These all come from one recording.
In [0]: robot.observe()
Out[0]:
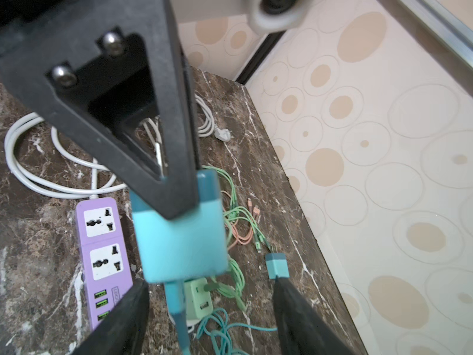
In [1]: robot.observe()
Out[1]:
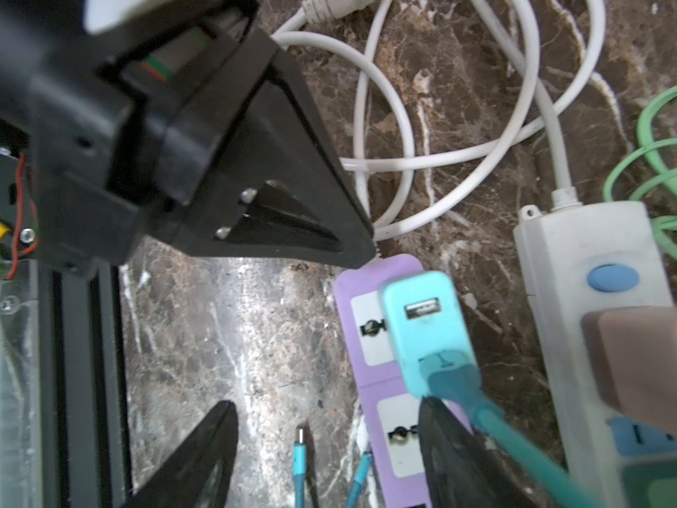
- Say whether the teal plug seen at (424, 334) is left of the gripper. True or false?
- False.
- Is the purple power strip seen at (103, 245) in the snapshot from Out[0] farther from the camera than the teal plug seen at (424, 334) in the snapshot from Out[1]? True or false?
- True.
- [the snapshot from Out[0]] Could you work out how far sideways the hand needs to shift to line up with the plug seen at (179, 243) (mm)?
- 13 mm left.
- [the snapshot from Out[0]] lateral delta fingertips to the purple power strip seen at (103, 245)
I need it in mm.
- 136 mm left.
